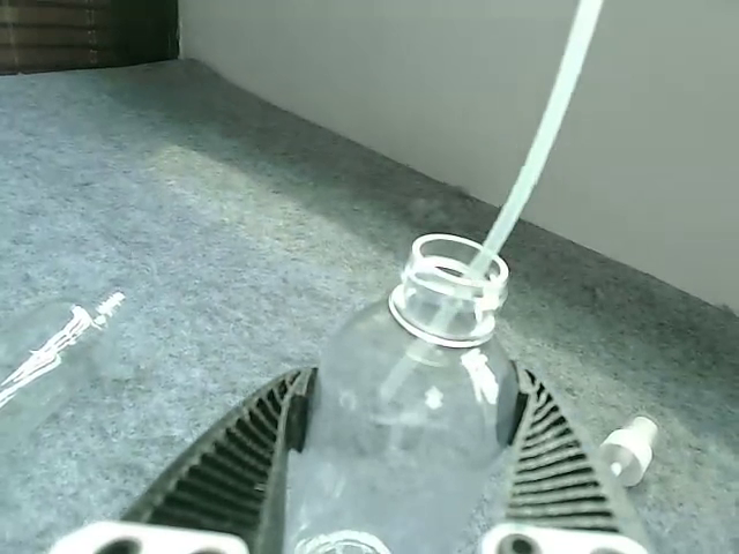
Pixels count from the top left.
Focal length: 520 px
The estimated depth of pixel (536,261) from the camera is 43 cm.
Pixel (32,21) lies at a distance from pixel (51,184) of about 30 cm.
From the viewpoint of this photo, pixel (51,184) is 40 cm away.
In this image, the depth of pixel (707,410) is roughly 32 cm.
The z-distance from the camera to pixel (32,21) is 57 cm.
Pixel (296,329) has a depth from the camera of 31 cm.
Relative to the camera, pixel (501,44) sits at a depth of 45 cm.
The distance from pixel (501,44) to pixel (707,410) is 33 cm.
